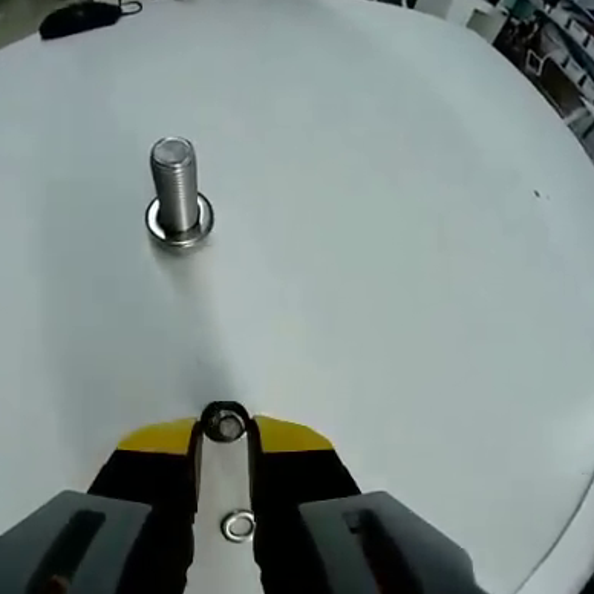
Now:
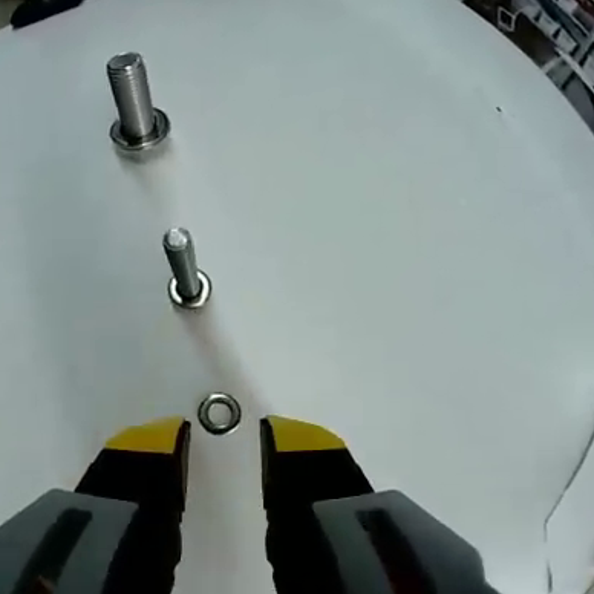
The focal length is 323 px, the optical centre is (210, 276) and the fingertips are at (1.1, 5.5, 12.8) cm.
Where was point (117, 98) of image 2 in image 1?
[158, 188]
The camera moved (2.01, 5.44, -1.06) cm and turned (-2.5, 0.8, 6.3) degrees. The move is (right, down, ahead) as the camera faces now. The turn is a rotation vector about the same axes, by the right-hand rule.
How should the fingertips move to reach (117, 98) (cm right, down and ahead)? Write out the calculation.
Match in image 1: (158, 188)
Lens distortion: too large to triangulate
Estimated depth: about 15.1 cm
Right of the camera: about -5.1 cm
Down from the camera: about -9.6 cm
From the fingertips = (right, down, depth) - fingertips = (-5.1, -9.6, 15.1) - (1.1, 5.5, 12.8) = (-6.2, -15.1, 2.3) cm
Would the fingertips close on that exact spot? no
